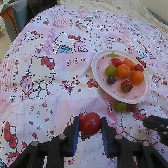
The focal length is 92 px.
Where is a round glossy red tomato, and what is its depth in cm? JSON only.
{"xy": [90, 124], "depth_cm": 10.6}
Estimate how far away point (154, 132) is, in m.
0.20
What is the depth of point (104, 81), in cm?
24.8
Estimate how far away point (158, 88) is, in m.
0.28
